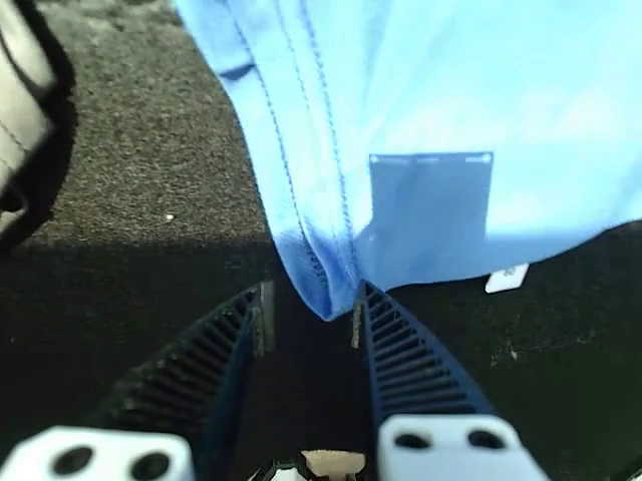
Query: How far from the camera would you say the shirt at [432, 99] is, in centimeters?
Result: about 13.3 cm
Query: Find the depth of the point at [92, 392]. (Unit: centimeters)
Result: about 19.8 cm
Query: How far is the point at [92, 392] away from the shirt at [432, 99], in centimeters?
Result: about 18.0 cm
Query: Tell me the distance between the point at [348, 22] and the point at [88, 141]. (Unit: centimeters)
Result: about 8.7 cm
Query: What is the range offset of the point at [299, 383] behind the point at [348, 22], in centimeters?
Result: about 7.5 cm
